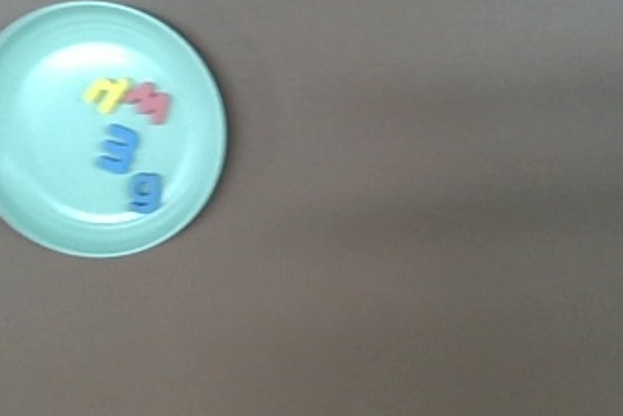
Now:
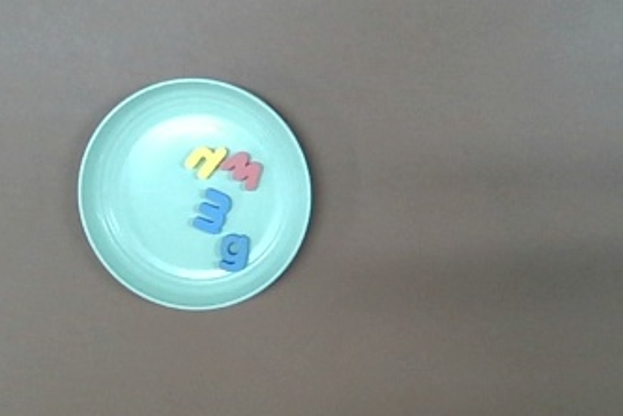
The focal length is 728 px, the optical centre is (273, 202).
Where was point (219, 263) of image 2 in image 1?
[129, 205]
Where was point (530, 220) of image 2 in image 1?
[460, 143]
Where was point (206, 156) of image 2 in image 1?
[107, 88]
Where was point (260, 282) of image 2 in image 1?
[175, 224]
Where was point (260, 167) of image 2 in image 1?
[168, 98]
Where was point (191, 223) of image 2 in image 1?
[96, 163]
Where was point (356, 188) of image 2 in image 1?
[274, 117]
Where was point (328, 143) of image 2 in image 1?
[241, 68]
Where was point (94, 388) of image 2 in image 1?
[3, 347]
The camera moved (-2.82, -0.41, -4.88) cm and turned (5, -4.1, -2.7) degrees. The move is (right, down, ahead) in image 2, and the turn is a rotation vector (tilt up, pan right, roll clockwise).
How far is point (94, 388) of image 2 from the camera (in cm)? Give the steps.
In image 1: (3, 347)
Lens distortion: small
Corrected for the turn = (3, 347) rotated by (-5, 4.1, 2.7) degrees = (48, 398)
Disparity in x = 48 - 94 = -46 px
Pixels from centre = 48 - 273 = -225 px
Depth = (focal length · move right - pixels from centre · move ahead) / disparity = (728 · (-2.82) - (-225) · (-4.88)) / (-46) = (-2052.96 - 1098) / (-46) = -3150.96 / (-46) = 68.5 cm
